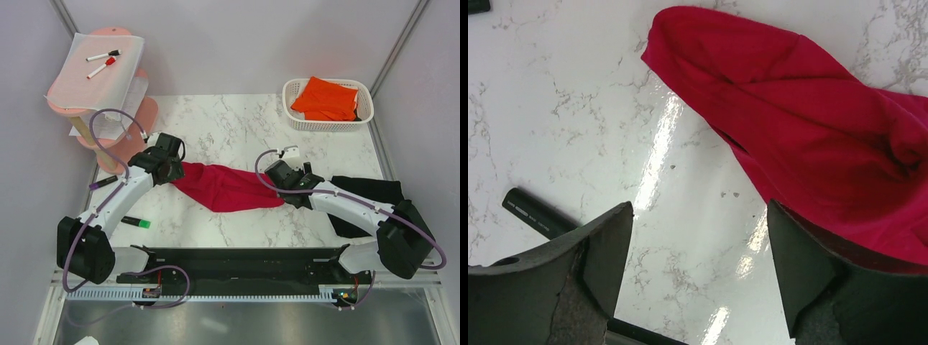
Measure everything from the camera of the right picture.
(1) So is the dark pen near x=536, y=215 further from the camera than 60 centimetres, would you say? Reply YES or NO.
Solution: NO
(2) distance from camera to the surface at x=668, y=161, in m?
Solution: 0.261 metres
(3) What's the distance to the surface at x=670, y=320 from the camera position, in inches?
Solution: 12.0 inches
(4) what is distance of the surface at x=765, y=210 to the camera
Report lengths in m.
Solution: 0.267 metres
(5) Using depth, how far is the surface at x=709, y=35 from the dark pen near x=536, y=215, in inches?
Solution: 8.9 inches
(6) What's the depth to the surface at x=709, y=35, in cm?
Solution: 20.8 centimetres
